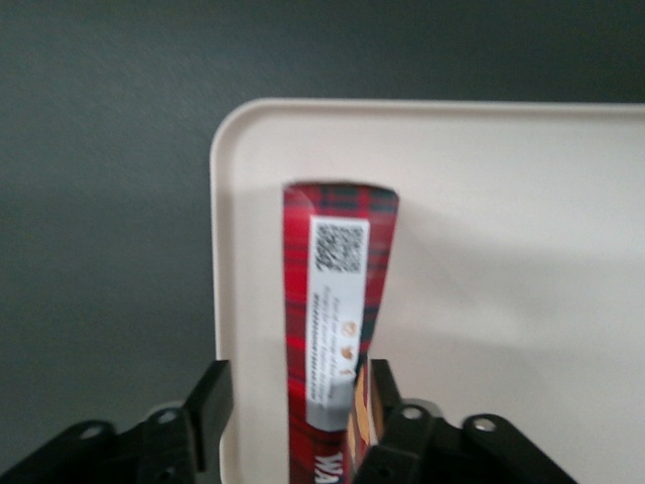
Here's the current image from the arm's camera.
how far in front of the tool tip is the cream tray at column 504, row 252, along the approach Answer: That'd be 7.6cm.
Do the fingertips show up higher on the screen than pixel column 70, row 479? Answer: Yes.
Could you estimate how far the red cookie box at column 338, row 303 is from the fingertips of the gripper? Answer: The fingertips are 5.0cm from the red cookie box at column 338, row 303.
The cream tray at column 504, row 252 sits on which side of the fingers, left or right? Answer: That's right.
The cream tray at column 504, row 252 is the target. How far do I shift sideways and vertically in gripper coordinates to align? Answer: To line the gripper up with the cream tray at column 504, row 252 in its own frame, it should move 12.0cm right and 3.7cm up.
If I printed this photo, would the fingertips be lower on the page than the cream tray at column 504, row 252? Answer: Yes.
